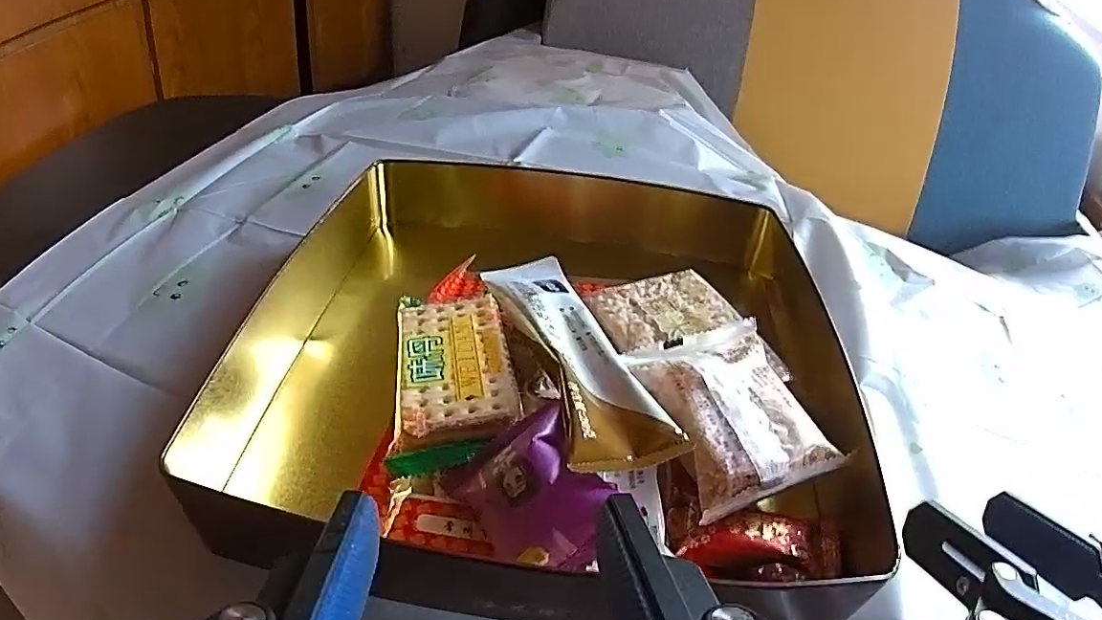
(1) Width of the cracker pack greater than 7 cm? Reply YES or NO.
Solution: NO.
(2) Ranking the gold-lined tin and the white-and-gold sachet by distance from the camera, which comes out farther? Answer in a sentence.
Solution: Between the gold-lined tin and the white-and-gold sachet, the more distant from the lens is the gold-lined tin.
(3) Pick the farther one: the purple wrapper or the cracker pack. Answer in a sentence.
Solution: Given the purple wrapper and the cracker pack, the farther one from the lens is the cracker pack.
